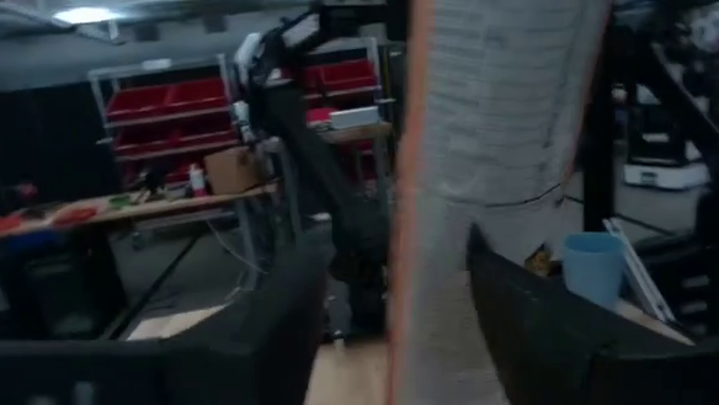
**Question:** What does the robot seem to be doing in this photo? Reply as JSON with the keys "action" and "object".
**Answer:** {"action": "holding or reaching for", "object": "a pale, wrinkled sheet or bag with orange edges"}

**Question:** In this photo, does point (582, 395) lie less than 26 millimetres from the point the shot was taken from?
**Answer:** no

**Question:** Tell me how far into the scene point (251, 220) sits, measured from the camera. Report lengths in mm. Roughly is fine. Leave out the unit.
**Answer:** 3096

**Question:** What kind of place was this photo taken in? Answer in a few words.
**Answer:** A robotics lab or workshop

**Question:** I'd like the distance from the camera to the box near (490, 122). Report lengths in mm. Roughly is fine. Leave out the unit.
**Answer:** 98

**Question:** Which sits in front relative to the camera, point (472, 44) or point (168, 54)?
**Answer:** point (472, 44)

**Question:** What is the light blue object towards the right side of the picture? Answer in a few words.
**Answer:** A cup or small bucket

